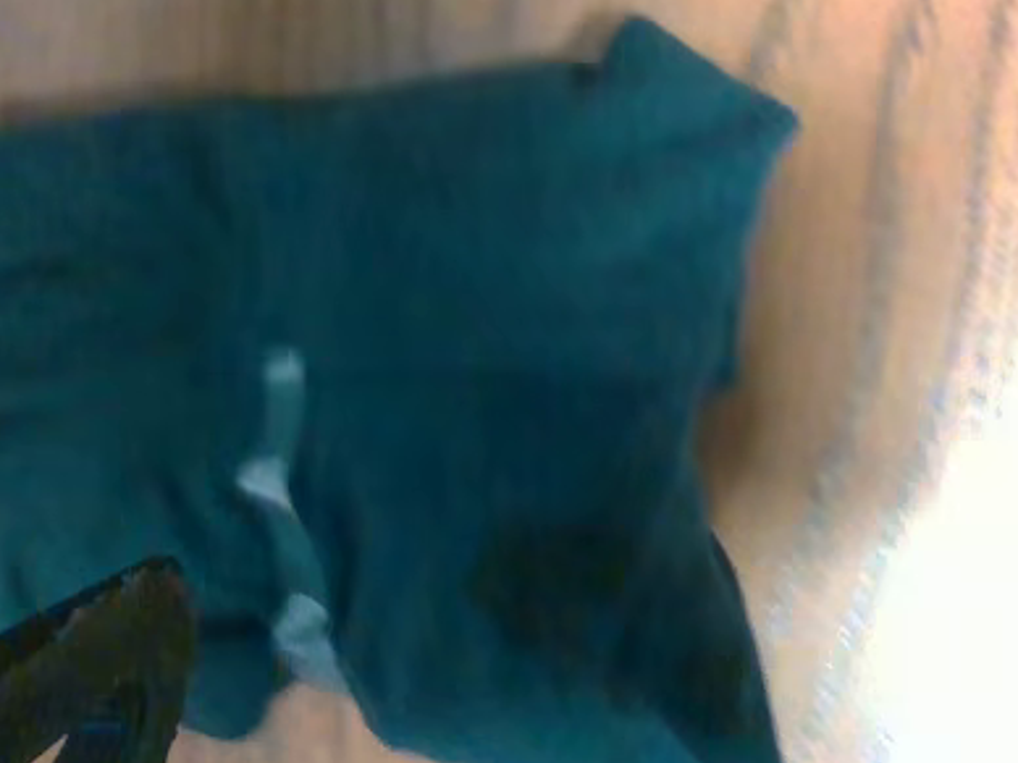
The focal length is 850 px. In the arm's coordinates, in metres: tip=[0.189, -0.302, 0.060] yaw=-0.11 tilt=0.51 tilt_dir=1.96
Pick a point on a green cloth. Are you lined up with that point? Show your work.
Green cloth: at (318, 350)
Where the gripper would land: (682, 548)
Gap right in the image ≈ -0.064 m
Gap up in the image ≈ 0.030 m
Image right, in the arm's axes = (cos(yaw), sin(yaw)) = (cos(-0.11), sin(-0.11)) = (0.994, -0.110)
Image up, in the arm's axes = (-sin(yaw), cos(yaw)) = (0.110, 0.994)
Move = gap right · image right + gap up · image up = -0.064 · (0.994, -0.110) + 0.030 · (0.110, 0.994) = (-0.060, 0.037) m
Goal = tip + move = (0.189, -0.302) + (-0.060, 0.037) = (0.129, -0.265) m
Distance to move = √((-0.060)² + 0.037²) = 0.070 m
Lined up (within 0.02 m)? 0.070 ≥ 0.02, so no
